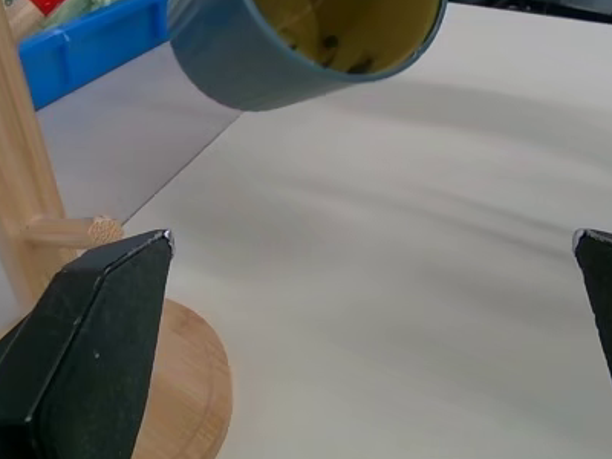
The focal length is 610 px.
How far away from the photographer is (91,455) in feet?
0.230

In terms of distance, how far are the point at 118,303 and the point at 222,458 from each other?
19.0cm

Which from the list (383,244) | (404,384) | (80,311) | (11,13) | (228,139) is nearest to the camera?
(80,311)

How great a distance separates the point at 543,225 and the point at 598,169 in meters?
0.087

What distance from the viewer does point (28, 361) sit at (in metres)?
0.065

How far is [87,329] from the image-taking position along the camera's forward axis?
2.76 inches

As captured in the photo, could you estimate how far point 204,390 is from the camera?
0.877ft

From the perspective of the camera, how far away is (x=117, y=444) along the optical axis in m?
0.078

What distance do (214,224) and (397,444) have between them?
0.178 m

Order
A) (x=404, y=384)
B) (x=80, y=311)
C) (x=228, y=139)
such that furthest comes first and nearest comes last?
(x=228, y=139) > (x=404, y=384) > (x=80, y=311)

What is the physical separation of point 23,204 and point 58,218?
0.043 ft

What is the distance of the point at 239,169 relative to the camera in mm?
420

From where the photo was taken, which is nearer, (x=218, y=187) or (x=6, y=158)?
(x=6, y=158)

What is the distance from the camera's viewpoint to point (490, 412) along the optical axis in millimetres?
261

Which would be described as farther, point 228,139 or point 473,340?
point 228,139

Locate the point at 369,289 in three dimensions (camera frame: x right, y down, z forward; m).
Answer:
(0.034, 0.032, 0.324)

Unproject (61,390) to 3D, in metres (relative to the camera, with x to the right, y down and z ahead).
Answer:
(-0.026, 0.017, 0.064)

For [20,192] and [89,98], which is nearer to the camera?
[20,192]

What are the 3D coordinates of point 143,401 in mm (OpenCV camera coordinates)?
(-24, 25, 89)

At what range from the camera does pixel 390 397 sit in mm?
270

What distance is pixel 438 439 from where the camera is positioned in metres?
0.252

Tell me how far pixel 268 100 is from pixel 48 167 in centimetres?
7.7

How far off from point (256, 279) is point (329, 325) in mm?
52
